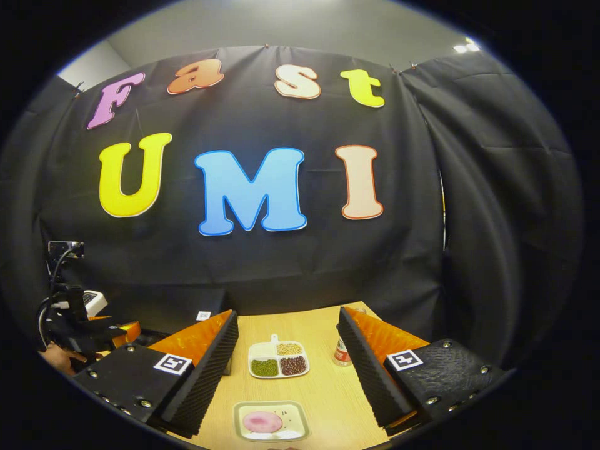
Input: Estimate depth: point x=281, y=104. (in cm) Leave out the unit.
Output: 57
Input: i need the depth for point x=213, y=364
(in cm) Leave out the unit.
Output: 7
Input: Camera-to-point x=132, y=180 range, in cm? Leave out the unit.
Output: 47
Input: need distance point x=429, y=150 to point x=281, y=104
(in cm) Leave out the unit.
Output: 66
